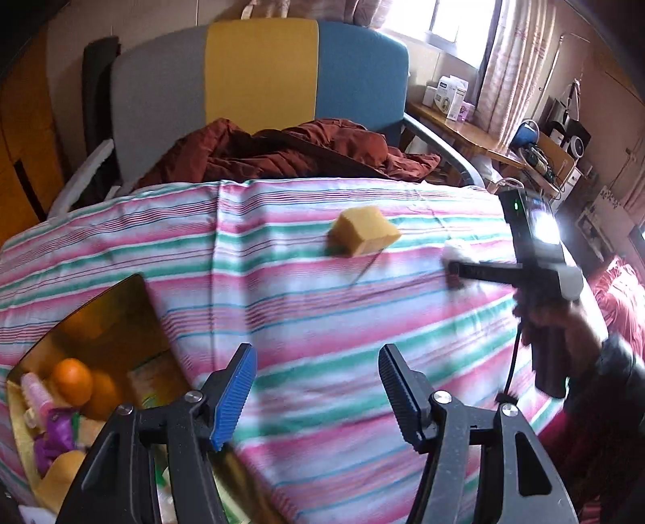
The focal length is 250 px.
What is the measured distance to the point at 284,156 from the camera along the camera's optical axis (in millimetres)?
444

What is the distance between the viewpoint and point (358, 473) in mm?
162

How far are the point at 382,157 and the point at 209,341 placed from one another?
525 mm

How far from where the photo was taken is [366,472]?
16.3cm

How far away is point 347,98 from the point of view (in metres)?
0.712

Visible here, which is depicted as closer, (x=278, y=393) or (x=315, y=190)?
(x=278, y=393)

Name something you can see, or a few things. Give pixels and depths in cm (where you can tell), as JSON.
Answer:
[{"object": "gold box", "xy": [121, 306], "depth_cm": 19.8}, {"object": "cluttered side shelf", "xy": [535, 163]}, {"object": "sponge", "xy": [362, 233], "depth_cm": 28.4}, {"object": "rust-red jacket", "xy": [290, 148], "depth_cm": 45.5}]

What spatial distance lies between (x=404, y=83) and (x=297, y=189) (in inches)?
31.97

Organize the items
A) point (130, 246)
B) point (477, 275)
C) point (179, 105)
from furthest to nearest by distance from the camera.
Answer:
point (179, 105) > point (130, 246) > point (477, 275)

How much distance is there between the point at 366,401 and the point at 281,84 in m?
0.895

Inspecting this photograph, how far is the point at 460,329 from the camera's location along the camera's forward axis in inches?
10.42

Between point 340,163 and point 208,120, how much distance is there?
0.553m

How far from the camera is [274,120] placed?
28.38 inches

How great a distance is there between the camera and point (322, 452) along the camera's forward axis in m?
0.172

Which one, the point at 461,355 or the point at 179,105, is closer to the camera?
the point at 461,355

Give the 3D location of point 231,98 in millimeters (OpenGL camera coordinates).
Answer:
(-285, 607, -623)

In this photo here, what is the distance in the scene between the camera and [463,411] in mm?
65

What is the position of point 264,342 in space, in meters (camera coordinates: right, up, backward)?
(-0.051, -0.058, -0.230)
